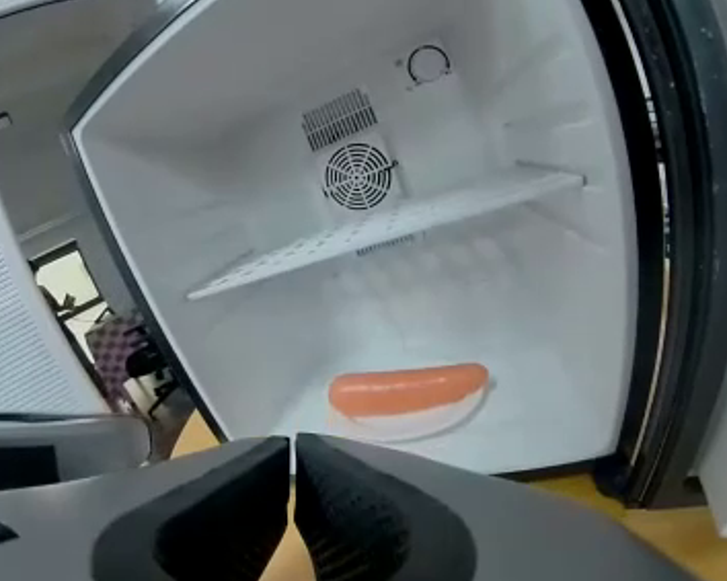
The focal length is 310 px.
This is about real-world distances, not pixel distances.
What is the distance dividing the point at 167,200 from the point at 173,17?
0.188 m

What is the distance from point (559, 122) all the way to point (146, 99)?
1.058ft

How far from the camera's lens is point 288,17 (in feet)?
0.604

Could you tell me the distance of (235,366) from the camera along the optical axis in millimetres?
333

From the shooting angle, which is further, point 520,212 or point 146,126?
point 520,212

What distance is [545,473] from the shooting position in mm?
245

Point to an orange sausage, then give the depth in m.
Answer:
[409,386], 0.330 m

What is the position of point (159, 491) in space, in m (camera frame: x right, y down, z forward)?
(-0.046, 0.049, 0.055)

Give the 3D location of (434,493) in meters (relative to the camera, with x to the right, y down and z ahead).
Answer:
(0.019, 0.050, 0.070)

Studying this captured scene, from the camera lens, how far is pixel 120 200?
22.7 centimetres

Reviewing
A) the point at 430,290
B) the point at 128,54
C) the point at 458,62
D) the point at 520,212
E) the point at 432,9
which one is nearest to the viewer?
the point at 128,54

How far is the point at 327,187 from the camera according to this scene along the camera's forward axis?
37.9cm

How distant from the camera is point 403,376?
0.337 m

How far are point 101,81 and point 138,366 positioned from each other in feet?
9.340

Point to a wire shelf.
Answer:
[362,239]

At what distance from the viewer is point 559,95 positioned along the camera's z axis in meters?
0.166

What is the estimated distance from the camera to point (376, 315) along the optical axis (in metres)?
0.447

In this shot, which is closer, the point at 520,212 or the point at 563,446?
the point at 563,446

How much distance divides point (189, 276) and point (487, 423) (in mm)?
337
